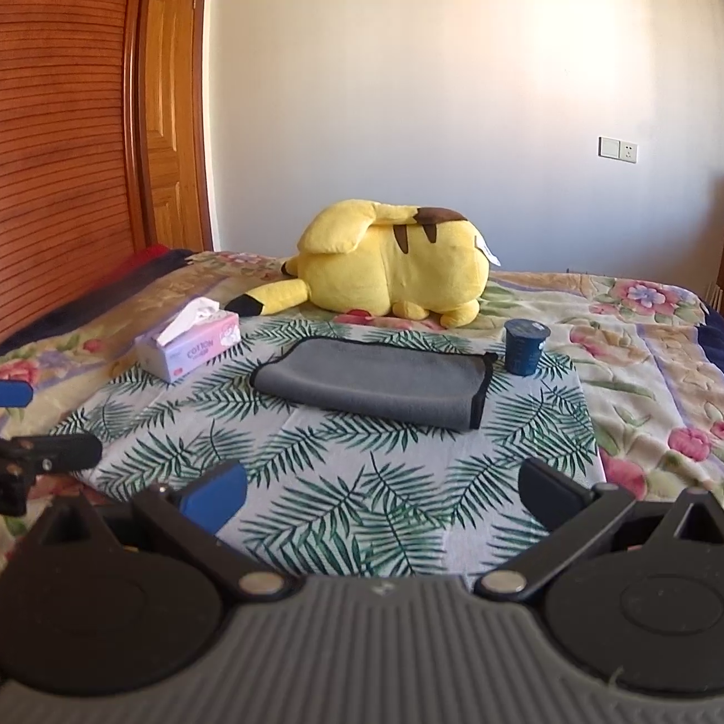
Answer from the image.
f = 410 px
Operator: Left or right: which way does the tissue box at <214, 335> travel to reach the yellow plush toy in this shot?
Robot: right
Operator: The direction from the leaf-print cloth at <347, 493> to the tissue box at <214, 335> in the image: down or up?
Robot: up
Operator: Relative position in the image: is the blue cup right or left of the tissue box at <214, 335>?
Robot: right
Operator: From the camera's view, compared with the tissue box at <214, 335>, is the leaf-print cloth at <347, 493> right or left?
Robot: right
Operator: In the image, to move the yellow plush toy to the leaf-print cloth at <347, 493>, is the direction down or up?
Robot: down
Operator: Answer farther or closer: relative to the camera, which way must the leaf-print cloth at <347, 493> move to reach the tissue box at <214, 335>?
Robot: farther
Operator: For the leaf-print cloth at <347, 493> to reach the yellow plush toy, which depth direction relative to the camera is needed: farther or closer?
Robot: farther
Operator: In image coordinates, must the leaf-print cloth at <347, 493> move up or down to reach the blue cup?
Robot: up
